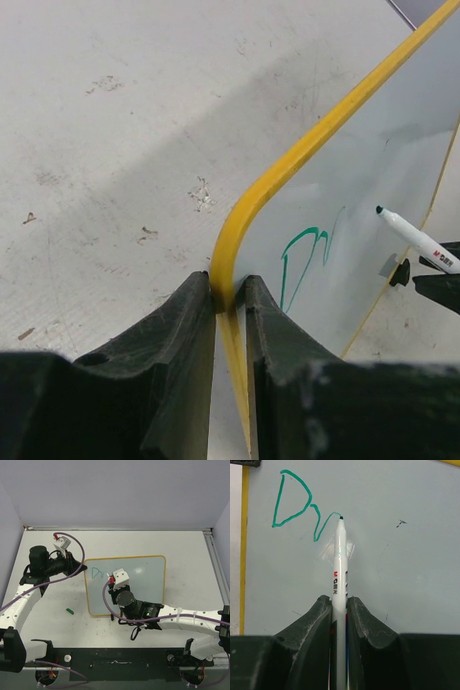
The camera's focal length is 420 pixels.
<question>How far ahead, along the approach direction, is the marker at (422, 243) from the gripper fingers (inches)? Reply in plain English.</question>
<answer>Approximately 2.2 in.</answer>
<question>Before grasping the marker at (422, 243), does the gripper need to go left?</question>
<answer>No.</answer>
